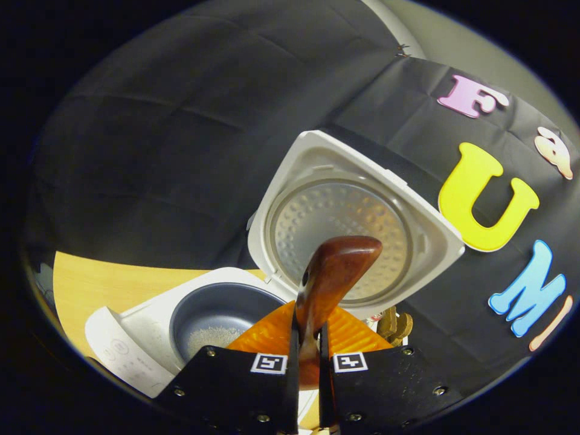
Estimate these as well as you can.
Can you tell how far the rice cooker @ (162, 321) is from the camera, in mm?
220 mm

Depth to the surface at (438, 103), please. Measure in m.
0.45 m

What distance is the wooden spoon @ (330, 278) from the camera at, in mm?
78 mm

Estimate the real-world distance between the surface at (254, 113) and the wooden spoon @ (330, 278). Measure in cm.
80 cm

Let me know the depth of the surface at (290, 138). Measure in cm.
73 cm

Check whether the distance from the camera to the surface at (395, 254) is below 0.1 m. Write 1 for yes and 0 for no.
0

